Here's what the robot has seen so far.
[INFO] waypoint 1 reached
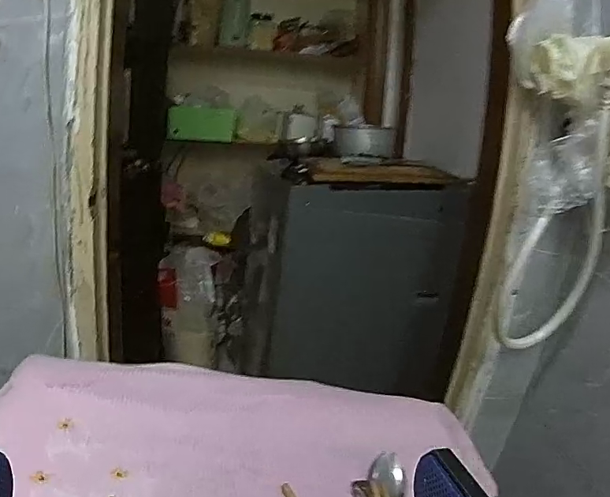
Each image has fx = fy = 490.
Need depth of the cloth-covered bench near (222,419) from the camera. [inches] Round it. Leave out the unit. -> 17
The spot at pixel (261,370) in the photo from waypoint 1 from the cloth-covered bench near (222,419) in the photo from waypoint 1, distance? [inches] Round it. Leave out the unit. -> 33
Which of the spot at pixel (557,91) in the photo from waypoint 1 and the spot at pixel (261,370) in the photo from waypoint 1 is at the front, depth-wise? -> spot at pixel (557,91) in the photo from waypoint 1
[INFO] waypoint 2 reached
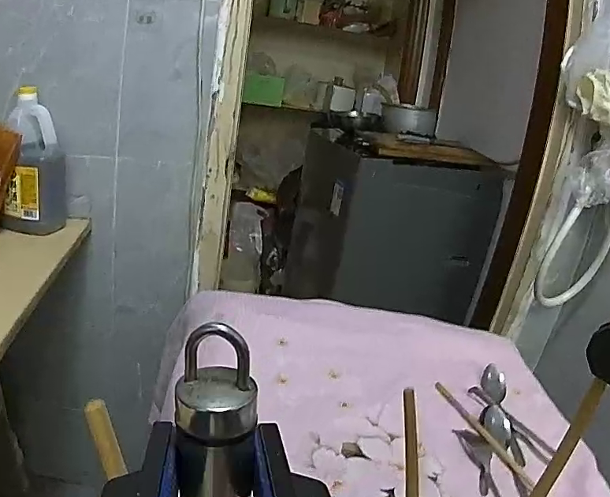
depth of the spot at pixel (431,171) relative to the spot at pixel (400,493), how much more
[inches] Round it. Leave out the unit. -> 36
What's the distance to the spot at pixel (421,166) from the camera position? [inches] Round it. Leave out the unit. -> 51
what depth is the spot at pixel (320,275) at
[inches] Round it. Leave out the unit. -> 58
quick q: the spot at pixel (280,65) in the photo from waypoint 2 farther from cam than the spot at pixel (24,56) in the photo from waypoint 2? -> Yes
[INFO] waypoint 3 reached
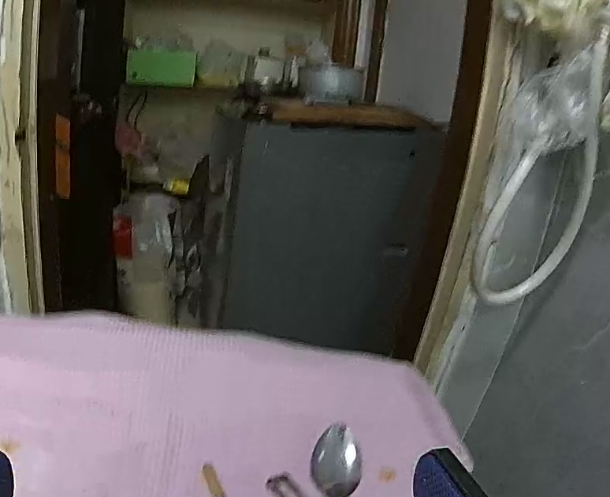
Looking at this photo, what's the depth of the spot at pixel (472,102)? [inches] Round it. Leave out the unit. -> 29
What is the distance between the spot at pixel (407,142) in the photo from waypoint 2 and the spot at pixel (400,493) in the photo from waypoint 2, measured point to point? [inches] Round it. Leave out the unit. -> 45
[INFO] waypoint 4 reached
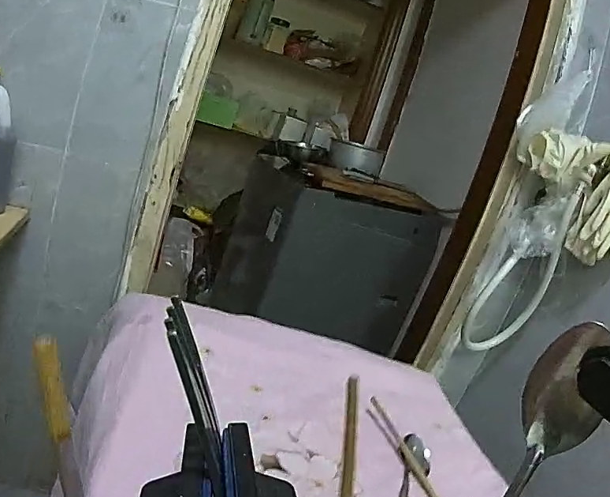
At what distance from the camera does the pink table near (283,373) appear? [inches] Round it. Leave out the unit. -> 23
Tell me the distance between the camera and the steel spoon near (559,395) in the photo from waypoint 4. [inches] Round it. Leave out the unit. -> 6
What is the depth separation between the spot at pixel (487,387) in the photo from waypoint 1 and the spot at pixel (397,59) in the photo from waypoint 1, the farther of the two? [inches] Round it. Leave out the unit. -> 37
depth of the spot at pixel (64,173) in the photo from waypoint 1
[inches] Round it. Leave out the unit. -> 26
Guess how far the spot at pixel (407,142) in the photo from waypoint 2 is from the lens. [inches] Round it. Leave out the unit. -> 55
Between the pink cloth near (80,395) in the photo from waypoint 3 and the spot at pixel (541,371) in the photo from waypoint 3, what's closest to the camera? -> pink cloth near (80,395) in the photo from waypoint 3
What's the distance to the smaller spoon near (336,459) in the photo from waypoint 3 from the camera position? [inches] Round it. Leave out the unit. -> 12
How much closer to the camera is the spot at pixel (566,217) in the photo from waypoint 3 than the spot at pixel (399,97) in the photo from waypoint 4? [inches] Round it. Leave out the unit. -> 52
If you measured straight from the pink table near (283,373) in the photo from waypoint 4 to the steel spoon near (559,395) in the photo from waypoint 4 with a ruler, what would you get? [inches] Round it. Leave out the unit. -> 18
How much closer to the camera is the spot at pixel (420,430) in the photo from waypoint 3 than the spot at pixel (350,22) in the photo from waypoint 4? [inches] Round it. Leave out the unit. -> 69
